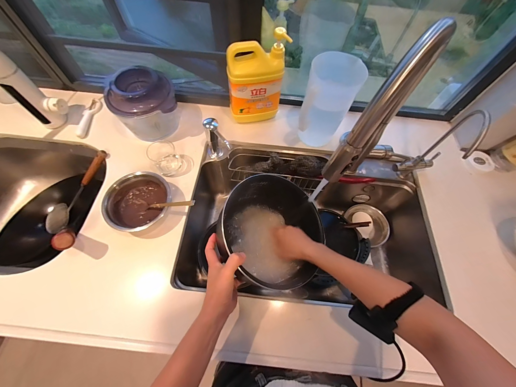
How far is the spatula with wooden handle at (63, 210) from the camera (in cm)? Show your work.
Endpoints: (100, 150), (51, 234)
Real size ≈ 30.5 cm
Apparent size = sqrt((100 - 51)^2 + (234 - 150)^2) = 97 px
Focal length ≈ 220 px
Depth = focal length * real size / apparent size = 220 * 30.5 / 97 = 69.2 cm
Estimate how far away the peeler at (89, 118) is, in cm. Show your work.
Endpoints: (98, 98), (78, 137)
Real size ≈ 13.6 cm
Apparent size = sqrt((98 - 78)^2 + (137 - 98)^2) = 44 px
Depth = focal length * real size / apparent size = 220 * 13.6 / 44 = 68.0 cm
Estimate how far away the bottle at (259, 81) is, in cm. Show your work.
Endpoints: (275, 28), (275, 115)
Real size ≈ 24.1 cm
Apparent size = 115 - 28 = 87 px
Depth = focal length * real size / apparent size = 220 * 24.1 / 87 = 60.9 cm
